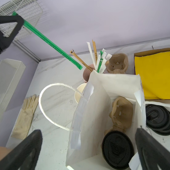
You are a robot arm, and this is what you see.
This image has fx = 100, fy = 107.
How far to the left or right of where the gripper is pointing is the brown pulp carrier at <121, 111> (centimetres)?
right: 14.9
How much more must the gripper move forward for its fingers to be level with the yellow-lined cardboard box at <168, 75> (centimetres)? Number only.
29.8
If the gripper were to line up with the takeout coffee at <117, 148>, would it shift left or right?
right
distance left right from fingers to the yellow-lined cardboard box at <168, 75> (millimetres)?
right: 323
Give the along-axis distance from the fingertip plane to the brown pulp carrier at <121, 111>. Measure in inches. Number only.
10.3
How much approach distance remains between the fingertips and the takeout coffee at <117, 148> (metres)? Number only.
0.108
